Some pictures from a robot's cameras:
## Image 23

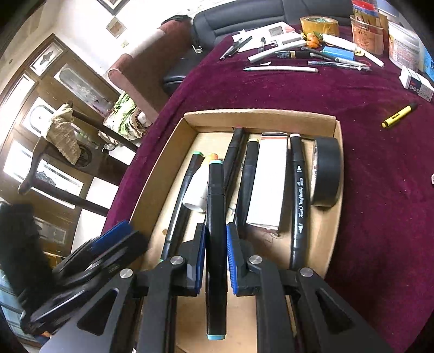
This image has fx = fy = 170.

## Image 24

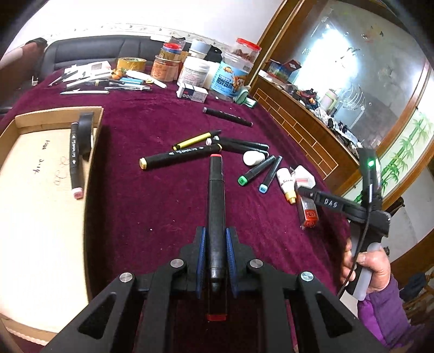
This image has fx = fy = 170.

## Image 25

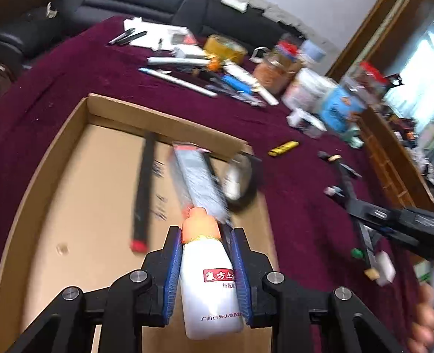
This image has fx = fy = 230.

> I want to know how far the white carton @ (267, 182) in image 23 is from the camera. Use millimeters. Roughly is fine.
roughly 138 mm
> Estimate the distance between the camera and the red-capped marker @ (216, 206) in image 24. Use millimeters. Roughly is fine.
roughly 131 mm
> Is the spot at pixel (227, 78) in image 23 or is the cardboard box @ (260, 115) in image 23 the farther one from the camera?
the spot at pixel (227, 78) in image 23
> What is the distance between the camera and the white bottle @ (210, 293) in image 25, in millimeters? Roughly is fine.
roughly 87 mm
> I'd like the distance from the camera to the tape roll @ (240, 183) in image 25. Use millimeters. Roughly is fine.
roughly 235 mm
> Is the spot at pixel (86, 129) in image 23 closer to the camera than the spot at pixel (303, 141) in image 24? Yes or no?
no
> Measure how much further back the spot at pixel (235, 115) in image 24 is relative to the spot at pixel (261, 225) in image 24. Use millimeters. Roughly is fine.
roughly 228 mm
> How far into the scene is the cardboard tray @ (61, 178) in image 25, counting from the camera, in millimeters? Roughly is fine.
roughly 178 mm
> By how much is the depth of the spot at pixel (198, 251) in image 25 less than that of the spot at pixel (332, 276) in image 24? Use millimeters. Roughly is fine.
104 mm
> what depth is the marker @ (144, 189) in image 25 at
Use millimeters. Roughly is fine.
roughly 199 mm
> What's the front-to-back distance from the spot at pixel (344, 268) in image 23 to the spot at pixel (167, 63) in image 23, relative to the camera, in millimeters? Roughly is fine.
roughly 967 mm
